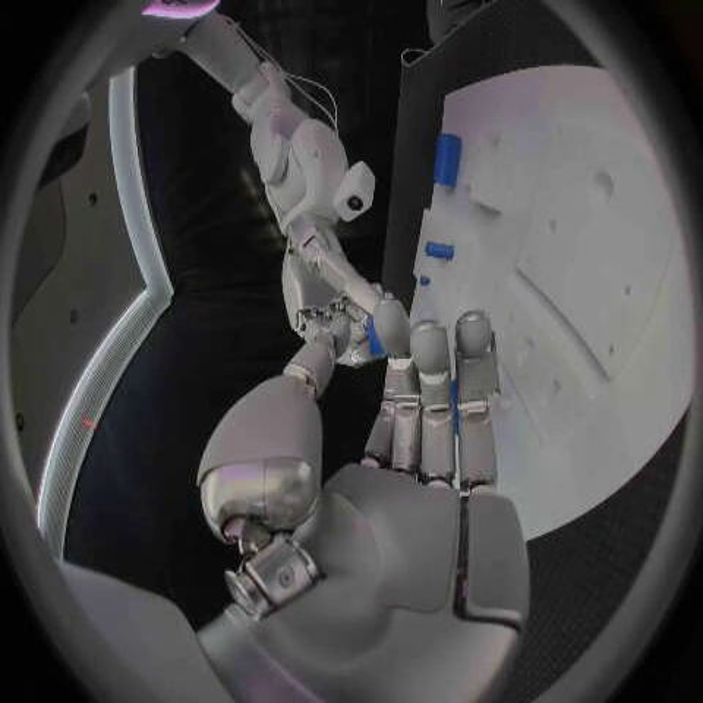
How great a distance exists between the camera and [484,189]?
0.155m

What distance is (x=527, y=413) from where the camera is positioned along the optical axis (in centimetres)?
13.0

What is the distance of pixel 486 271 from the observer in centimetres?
18.4

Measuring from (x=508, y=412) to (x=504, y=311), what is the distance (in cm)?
7.8

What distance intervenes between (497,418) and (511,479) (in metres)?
0.054

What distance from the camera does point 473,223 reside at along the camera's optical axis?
199mm

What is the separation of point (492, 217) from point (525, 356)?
124 millimetres

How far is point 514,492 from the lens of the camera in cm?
13.4

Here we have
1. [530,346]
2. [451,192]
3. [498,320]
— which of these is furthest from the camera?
[451,192]

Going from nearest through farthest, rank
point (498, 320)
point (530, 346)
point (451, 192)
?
point (530, 346)
point (498, 320)
point (451, 192)

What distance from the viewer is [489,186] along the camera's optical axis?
149 mm

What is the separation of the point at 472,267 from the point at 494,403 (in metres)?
0.130

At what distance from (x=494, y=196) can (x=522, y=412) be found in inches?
6.69

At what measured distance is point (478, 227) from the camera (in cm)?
19.2

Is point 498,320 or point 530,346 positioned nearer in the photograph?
point 530,346

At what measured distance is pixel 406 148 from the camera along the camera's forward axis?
0.405 meters

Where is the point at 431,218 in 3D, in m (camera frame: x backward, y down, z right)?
(-0.297, -0.182, 0.131)

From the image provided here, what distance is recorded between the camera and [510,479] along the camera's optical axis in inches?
5.63

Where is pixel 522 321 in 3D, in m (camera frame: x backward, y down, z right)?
(-0.134, -0.021, 0.144)

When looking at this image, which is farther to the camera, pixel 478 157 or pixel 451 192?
pixel 451 192

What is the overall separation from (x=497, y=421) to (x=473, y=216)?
0.635 ft

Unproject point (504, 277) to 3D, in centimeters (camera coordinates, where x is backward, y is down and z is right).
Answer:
(-15.7, -5.8, 14.7)
